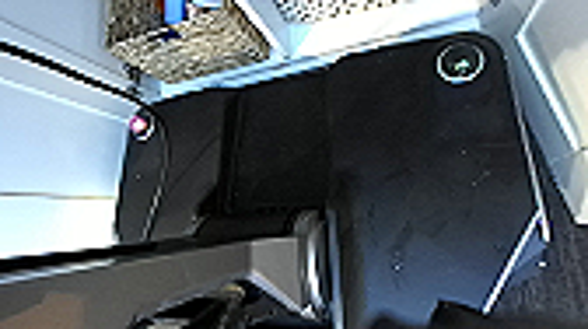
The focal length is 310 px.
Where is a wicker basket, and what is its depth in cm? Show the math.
Pixel: (215, 43)
Endpoints: (106, 42), (264, 42)
Size in pixels = 264 - 106 = 158 px
True size: about 35.6 cm
Depth = focal length * true size / size in pixels = 310 * 35.6 / 158 = 69.8 cm
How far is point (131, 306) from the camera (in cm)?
15.2
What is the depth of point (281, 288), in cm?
28.9
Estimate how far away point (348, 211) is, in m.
0.41
